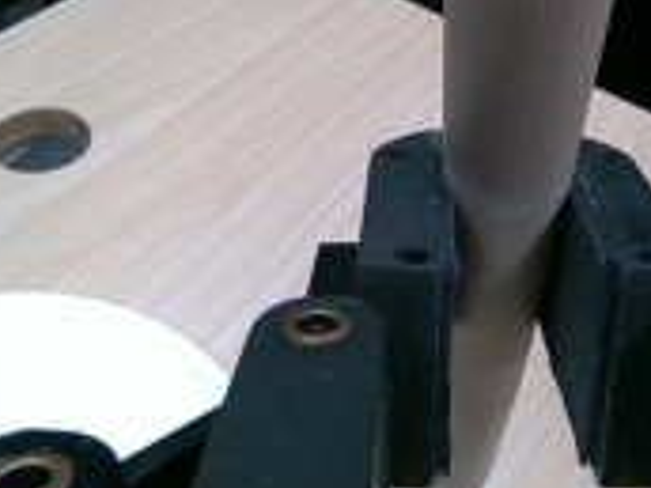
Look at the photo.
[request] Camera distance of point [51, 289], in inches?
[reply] 14.9
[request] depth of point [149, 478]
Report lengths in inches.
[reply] 2.9
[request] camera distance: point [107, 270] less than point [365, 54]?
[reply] Yes.
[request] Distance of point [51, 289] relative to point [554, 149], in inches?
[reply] 12.9
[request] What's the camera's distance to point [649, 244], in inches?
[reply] 3.2
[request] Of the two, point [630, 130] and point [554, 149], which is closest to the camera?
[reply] point [554, 149]
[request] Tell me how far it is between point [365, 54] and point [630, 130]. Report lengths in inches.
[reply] 6.8
